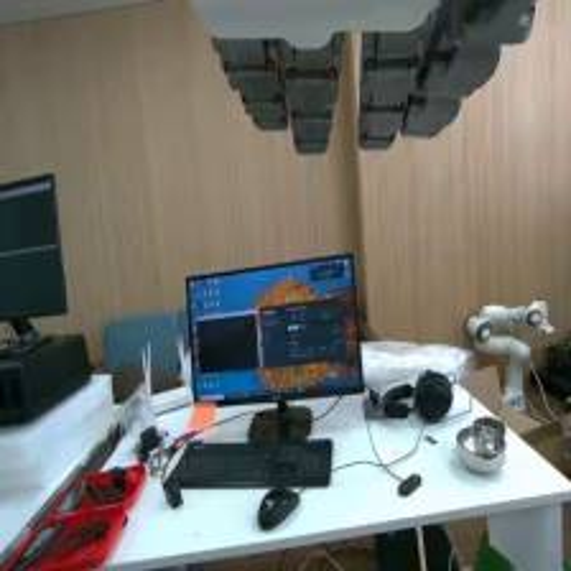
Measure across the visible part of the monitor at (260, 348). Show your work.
Physical size ≈ 53.7 cm
Edge pixels: (191, 355), (359, 340)
Size in the image = √((359 - 191)² + (355 - 340)²) = 169 px
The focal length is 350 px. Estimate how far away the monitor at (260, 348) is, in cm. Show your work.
Distance = focal length · physical size / size in the image = 350 · 53.7 / 169 = 111.2 cm
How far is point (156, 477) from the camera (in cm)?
98.0
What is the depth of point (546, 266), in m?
2.714
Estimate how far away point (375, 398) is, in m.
1.150
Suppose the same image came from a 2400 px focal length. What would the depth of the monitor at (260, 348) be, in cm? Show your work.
Distance = focal length · physical size / size in the image = 2400 · 53.7 / 169 = 762.6 cm
